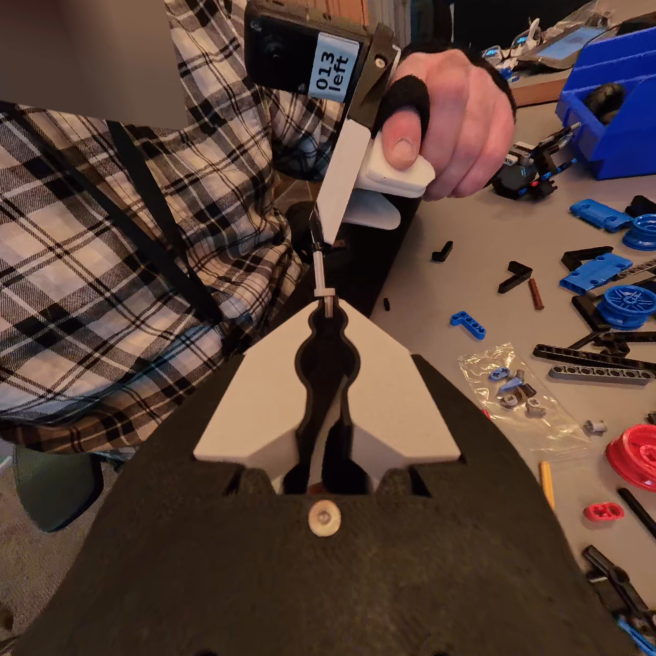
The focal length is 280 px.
1. In this photo, does the long grey beam located at (x=600, y=374) lie less than 90 millimetres from the point the shot was taken from? Answer in JSON.
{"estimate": false}
2. Is the blue storage bin located at (x=617, y=117) more remote from the camera than the small blue L-shaped beam located at (x=466, y=325)? Answer in JSON.
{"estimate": true}
3. what is distance of the light grey axle located at (x=321, y=271) to the camera
Use mm. Answer in JSON.
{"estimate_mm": 153}
4. For this image, determine the depth of the spot at pixel (x=654, y=388). Use mm. Answer in JSON.
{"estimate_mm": 185}
